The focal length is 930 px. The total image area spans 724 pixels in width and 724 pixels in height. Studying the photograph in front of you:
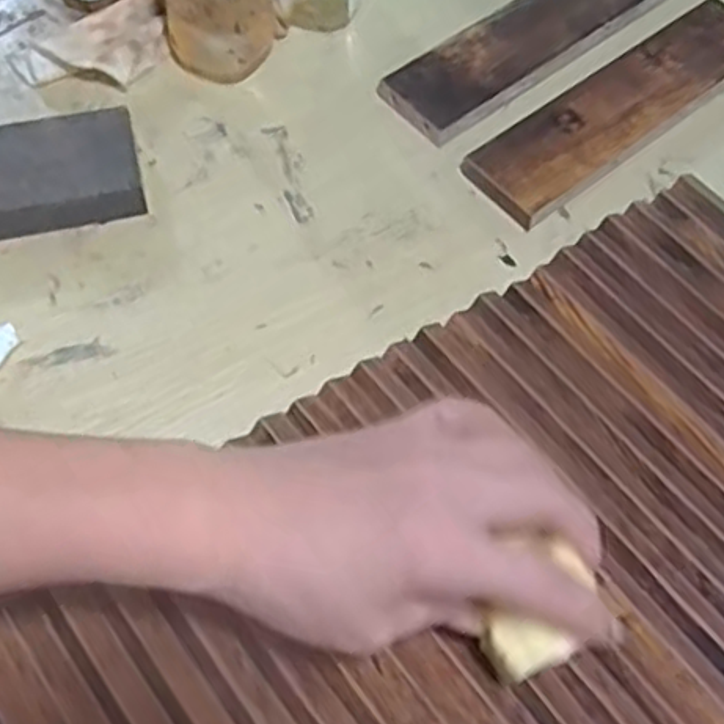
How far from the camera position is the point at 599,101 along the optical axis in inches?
24.04

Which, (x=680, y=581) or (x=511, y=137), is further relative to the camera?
(x=511, y=137)

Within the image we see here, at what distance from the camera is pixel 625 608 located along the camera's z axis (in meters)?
0.406

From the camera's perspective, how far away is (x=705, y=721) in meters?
0.384

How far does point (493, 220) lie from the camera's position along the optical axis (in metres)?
0.573

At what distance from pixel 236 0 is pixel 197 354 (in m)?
0.226

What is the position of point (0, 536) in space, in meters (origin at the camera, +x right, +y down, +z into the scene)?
(-0.114, 0.055, 0.300)

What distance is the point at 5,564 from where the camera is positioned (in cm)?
30.4

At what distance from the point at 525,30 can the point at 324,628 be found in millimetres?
477

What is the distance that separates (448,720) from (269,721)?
0.234 feet

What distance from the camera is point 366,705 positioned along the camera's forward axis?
1.244 feet

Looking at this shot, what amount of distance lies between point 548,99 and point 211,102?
225 millimetres

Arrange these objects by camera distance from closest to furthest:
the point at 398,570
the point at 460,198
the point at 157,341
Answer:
1. the point at 398,570
2. the point at 157,341
3. the point at 460,198

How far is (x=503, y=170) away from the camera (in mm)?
584

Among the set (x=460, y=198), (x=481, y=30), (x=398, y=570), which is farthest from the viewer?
(x=481, y=30)

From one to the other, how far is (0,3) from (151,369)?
0.332 m

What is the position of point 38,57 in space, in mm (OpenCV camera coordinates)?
(-217, -205, 626)

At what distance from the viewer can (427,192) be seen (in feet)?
1.916

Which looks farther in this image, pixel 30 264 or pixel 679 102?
pixel 679 102

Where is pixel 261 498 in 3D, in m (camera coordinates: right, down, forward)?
(-0.034, 0.046, 0.316)

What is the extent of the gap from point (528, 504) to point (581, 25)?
438mm

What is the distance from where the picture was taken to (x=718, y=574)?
16.30 inches

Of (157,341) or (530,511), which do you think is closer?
(530,511)
